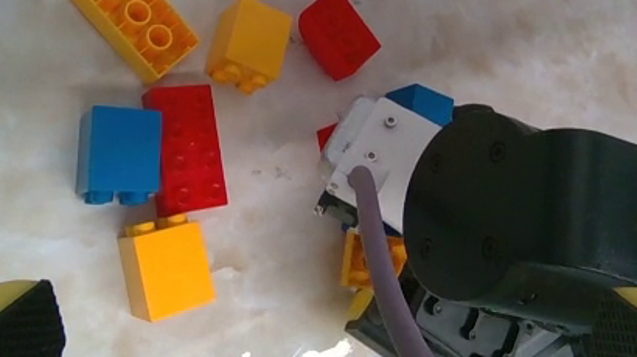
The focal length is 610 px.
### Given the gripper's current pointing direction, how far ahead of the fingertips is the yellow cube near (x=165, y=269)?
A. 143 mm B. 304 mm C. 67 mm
A. 143 mm

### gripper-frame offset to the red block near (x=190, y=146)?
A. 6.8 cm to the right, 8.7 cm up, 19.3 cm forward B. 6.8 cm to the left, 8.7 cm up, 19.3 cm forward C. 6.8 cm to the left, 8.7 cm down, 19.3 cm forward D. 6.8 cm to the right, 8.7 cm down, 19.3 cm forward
C. 6.8 cm to the left, 8.7 cm down, 19.3 cm forward

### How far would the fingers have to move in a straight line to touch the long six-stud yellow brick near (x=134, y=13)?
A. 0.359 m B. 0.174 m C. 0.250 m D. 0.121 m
C. 0.250 m

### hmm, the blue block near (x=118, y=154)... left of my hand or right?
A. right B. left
B. left

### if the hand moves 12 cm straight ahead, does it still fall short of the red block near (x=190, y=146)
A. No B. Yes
B. Yes

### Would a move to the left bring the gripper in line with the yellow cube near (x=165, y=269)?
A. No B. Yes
B. Yes

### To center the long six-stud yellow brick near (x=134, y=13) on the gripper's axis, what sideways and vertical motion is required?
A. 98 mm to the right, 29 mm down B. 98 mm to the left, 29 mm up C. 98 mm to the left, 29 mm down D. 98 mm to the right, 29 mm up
C. 98 mm to the left, 29 mm down

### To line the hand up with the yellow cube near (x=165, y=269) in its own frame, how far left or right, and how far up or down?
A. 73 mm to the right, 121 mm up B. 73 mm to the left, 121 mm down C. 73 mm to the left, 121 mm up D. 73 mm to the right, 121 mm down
B. 73 mm to the left, 121 mm down

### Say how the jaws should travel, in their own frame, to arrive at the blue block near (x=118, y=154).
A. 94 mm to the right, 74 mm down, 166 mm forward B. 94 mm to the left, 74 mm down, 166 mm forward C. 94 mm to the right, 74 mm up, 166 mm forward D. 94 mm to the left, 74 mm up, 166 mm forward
B. 94 mm to the left, 74 mm down, 166 mm forward

